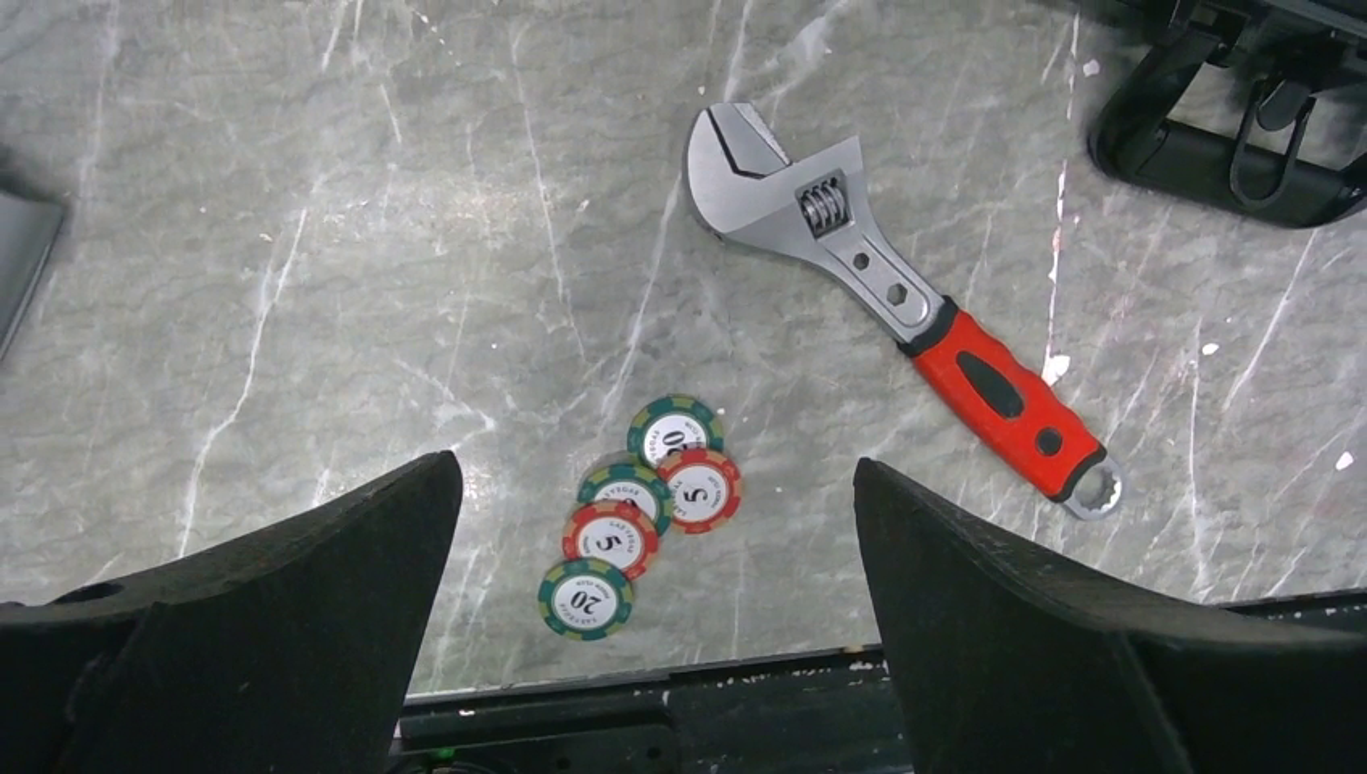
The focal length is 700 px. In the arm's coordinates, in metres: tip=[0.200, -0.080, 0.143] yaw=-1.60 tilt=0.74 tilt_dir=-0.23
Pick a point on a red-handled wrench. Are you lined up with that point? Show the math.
Red-handled wrench: at (781, 205)
Where the gripper would land if lowered straight down: (605, 378)
Offset right in the image ≈ 0.065 m
Offset up in the image ≈ 0.068 m
Image right, in the arm's axes = (cos(yaw), sin(yaw)) = (cos(-1.60), sin(-1.60)) = (-0.029, -1.000)
Image up, in the arm's axes = (-sin(yaw), cos(yaw)) = (1.000, -0.029)
Move = offset right · image right + offset up · image up = 0.065 · (-0.029, -1.000) + 0.068 · (1.000, -0.029) = (0.066, -0.067) m
Target = tip + move = (0.200, -0.080) + (0.066, -0.067) = (0.266, -0.147) m
Length of the move = √(0.066² + (-0.067)²) = 0.094 m
Lined up (within 0.02 m)? 0.094 ≥ 0.02, so no
